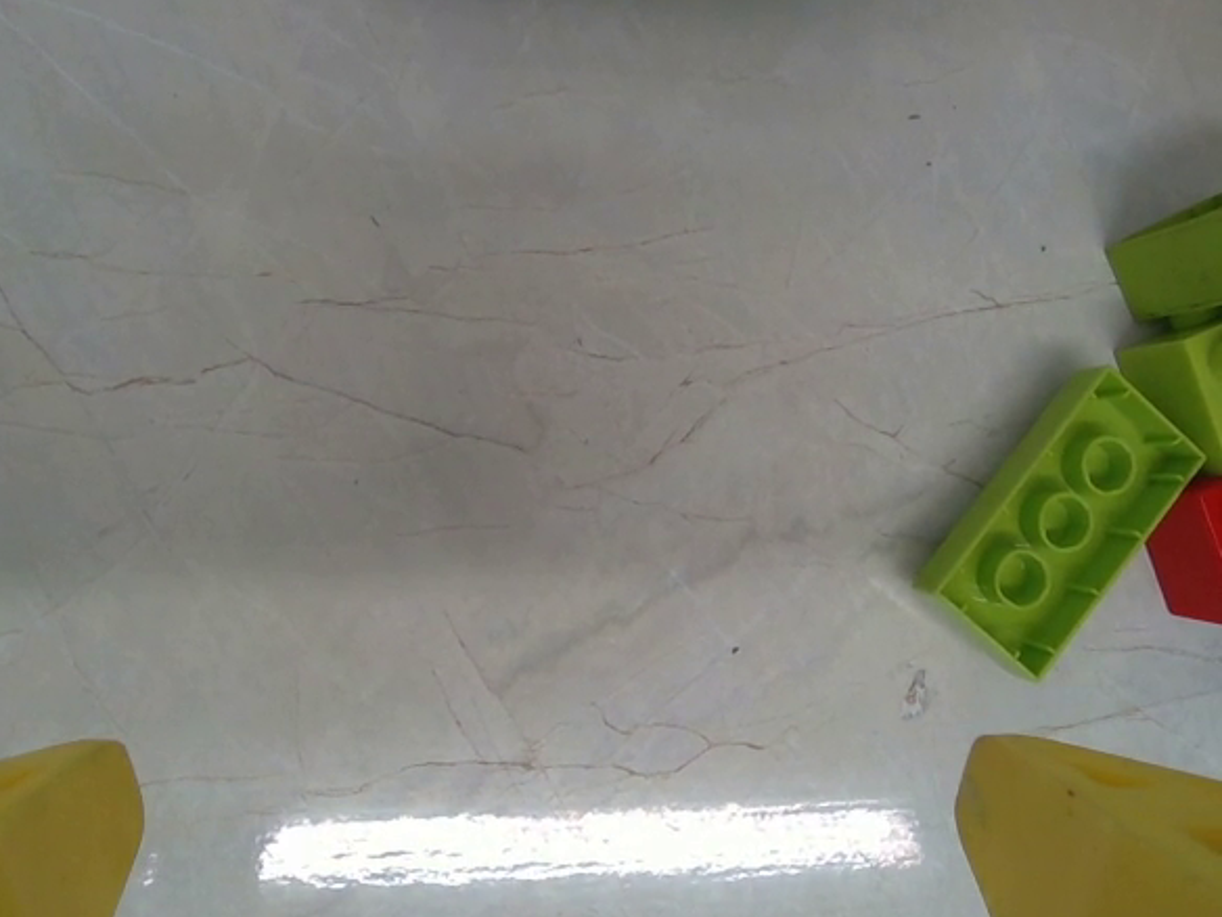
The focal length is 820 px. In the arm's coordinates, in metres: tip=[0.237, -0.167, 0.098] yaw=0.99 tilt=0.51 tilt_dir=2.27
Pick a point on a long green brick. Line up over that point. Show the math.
Long green brick: pixel (1061, 518)
Spot straight below the gripper: (483, 653)
Gap right in the picture ≈ 0.128 m
Gap up in the picture ≈ 0.027 m
Picture right, in the arm's axes = (cos(yaw), sin(yaw)) = (cos(0.99), sin(0.99)) = (0.549, 0.836)
Picture up, in the arm's axes = (-sin(yaw), cos(yaw)) = (-0.836, 0.549)
Move = gap right · picture right + gap up · picture up = 0.128 · (0.549, 0.836) + 0.027 · (-0.836, 0.549) = (0.048, 0.122) m
Target = tip + move = (0.237, -0.167) + (0.048, 0.122) = (0.285, -0.045) m
Distance to move = √(0.048² + 0.122²) = 0.131 m
Lined up already (within 0.02 m)? 0.131 ≥ 0.02, so no
